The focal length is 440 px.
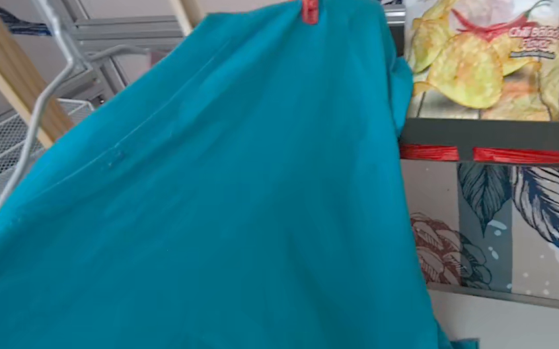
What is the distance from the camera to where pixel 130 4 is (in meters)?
0.732

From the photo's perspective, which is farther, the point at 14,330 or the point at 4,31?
the point at 4,31

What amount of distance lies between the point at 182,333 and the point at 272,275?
0.077m

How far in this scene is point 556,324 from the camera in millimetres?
561

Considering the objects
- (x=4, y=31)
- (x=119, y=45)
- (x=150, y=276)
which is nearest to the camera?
(x=150, y=276)

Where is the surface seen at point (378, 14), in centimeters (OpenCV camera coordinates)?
(9.3, -13.5, 40.7)

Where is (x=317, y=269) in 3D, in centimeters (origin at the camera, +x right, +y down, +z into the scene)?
(3.5, 7.6, 38.3)

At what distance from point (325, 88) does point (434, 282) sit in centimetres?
49.9

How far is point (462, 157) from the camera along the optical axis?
41.0 centimetres

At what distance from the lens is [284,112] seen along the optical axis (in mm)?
329

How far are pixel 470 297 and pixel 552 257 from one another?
0.470 feet

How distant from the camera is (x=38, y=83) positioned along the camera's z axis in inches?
15.64

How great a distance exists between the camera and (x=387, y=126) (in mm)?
403

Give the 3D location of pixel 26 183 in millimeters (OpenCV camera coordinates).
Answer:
(-100, 5, 228)

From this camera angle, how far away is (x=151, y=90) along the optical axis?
0.848 ft

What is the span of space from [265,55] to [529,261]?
54.2 cm

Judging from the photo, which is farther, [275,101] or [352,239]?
[352,239]

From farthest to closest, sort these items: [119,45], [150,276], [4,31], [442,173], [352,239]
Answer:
[119,45] > [442,173] > [352,239] > [4,31] > [150,276]

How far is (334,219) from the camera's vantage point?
0.396 metres

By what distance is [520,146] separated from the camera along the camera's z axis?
1.185 feet

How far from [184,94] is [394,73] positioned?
0.226 meters

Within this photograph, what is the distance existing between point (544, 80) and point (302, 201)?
0.768 feet
